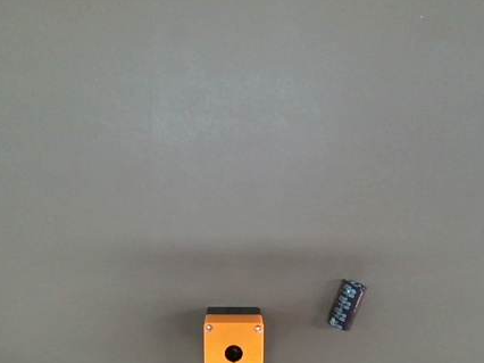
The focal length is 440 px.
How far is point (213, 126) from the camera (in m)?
0.55
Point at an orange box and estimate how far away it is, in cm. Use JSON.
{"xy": [232, 347], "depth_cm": 54.2}
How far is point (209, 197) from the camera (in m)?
0.56
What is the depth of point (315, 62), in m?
0.54
